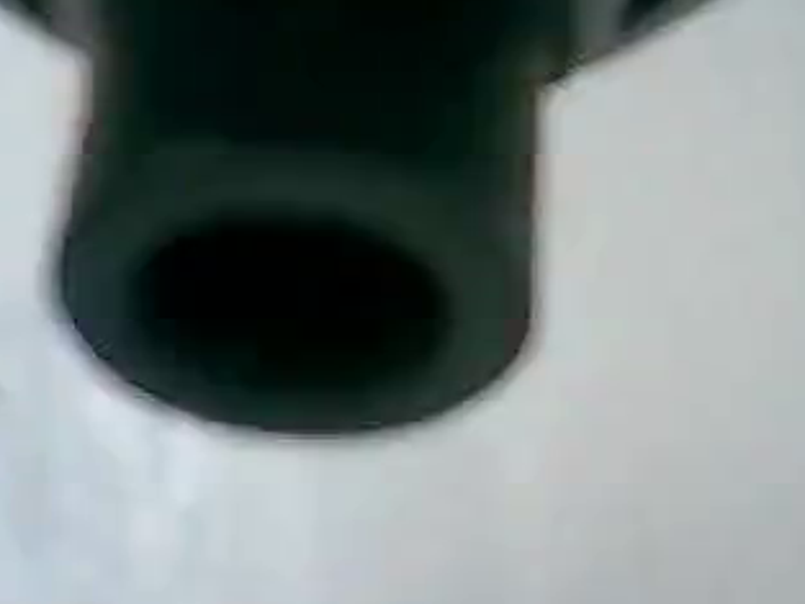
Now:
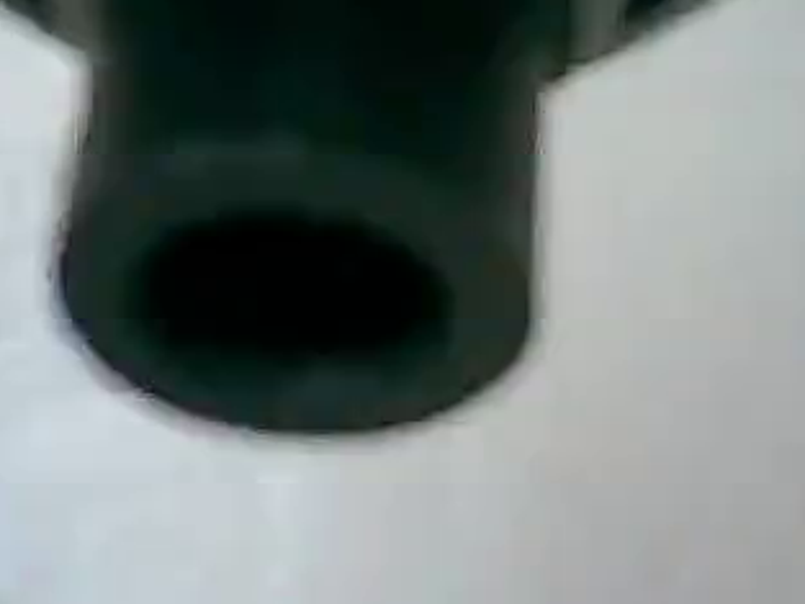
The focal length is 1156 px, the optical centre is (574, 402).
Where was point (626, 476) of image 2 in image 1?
[613, 346]
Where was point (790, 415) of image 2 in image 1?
out of view
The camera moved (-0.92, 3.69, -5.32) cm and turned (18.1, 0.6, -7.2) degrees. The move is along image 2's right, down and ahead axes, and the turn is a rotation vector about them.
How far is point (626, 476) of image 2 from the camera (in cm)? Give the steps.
Same point in image 1: (613, 346)
Lens distortion: small
Corrected for the turn = (613, 346) rotated by (-18.1, -0.6, 7.2) degrees = (585, 723)
Shift in y = 723 - 476 = 247 px
Pixels from centre = 723 - 402 = 321 px
Depth = (focal length * move down - pixels from centre * move ahead) / shift = (1156 * 3.69 - 321 * (-5.32)) / 247 = (4265.64 - (-1707.72)) / 247 = 5973.36 / 247 = 24.2 cm
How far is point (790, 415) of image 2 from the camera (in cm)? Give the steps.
Same point in image 1: out of view, so can't triangulate
Depth by eye: about 24.1 cm
